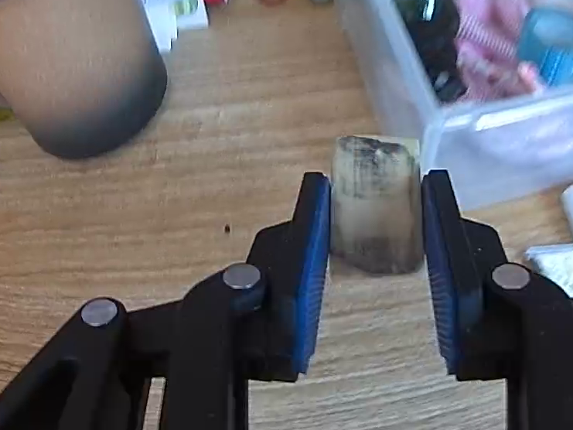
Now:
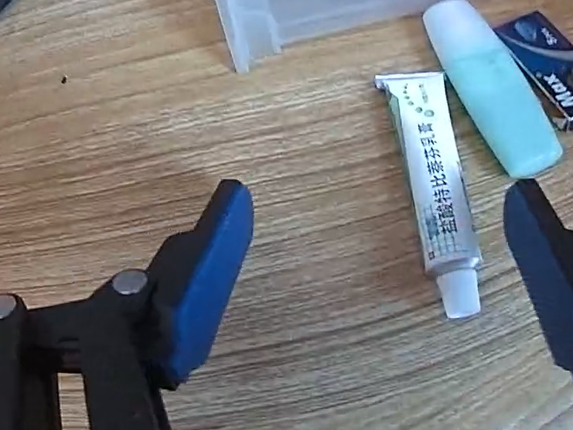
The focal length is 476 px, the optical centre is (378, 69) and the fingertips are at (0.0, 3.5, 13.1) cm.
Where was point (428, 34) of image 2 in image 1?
[564, 209]
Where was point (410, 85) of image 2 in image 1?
[557, 259]
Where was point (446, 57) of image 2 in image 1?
out of view
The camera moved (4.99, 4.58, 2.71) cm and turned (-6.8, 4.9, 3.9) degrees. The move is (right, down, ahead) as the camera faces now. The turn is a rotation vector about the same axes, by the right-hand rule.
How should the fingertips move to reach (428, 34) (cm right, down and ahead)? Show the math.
In image 1: (564, 209)
Lens distortion: too large to triangulate
Estimated depth ≈ 17.4 cm
Right of the camera = (x − centre x) × depth / focal length = (428 − 378) × 17.4 / 476 = 1.8 cm
Down from the camera = (y − centre y) × depth / focal length = (34 − 69) × 17.4 / 476 = -1.3 cm
Offset = (right, down, depth) − fingertips = (1.8, -1.3, 17.4) − (0.0, 3.5, 13.1) = (1.8, -4.8, 4.3) cm
Is that point where the fingertips would close? no
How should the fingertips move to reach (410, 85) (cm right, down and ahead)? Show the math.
In image 1: (557, 259)
Lens distortion: too large to triangulate
Estimated depth ≈ 15.6 cm
Right of the camera = (x − centre x) × depth / focal length = (410 − 378) × 15.6 / 476 = 1.0 cm
Down from the camera = (y − centre y) × depth / focal length = (85 − 69) × 15.6 / 476 = 0.5 cm
Offset = (right, down, depth) − fingertips = (1.0, 0.5, 15.6) − (0.0, 3.5, 13.1) = (1.0, -3.0, 2.5) cm
Is that point where the fingertips would close? no
